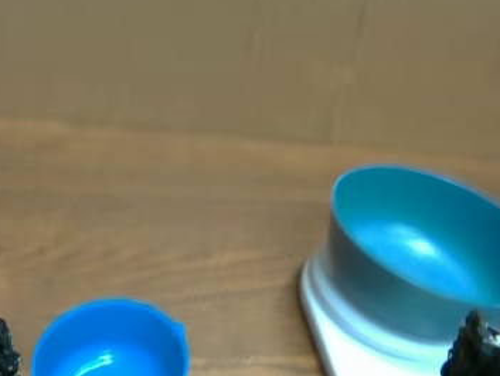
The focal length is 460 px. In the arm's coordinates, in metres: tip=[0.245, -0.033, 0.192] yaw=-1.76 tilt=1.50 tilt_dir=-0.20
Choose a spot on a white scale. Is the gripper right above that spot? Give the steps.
White scale: pixel (383, 366)
Going straight down, the gripper lands: below the picture
Gap right in the picture ~ 0.139 m
Gap up in the picture ~ 0.151 m
Picture right, in the arm's axes = (cos(yaw), sin(yaw)) = (cos(-1.76), sin(-1.76)) = (-0.188, -0.982)
Picture up, in the arm's axes = (-sin(yaw), cos(yaw)) = (0.982, -0.188)
Move = gap right * picture right + gap up * picture up = 0.139 * (-0.188, -0.982) + 0.151 * (0.982, -0.188) = (0.122, -0.165) m
New position = tip + move = (0.245, -0.033) + (0.122, -0.165) = (0.367, -0.198) m
Distance to move = sqrt(0.122**2 + (-0.165)**2) = 0.205 m
Lined up (within 0.02 m)? 0.205 >= 0.02, so no
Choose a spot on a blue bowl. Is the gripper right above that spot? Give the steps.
Blue bowl: pixel (439, 256)
Going straight down, the gripper lands: below the picture
Gap right in the picture ~ 0.216 m
Gap up in the picture ~ 0.264 m
Picture right, in the arm's axes = (cos(yaw), sin(yaw)) = (cos(-1.76), sin(-1.76)) = (-0.188, -0.982)
Picture up, in the arm's axes = (-sin(yaw), cos(yaw)) = (0.982, -0.188)
Move = gap right * picture right + gap up * picture up = 0.216 * (-0.188, -0.982) + 0.264 * (0.982, -0.188) = (0.219, -0.262) m
New position = tip + move = (0.245, -0.033) + (0.219, -0.262) = (0.464, -0.295) m
Distance to move = sqrt(0.219**2 + (-0.262)**2) = 0.341 m
Lined up (within 0.02 m)? 0.341 >= 0.02, so no
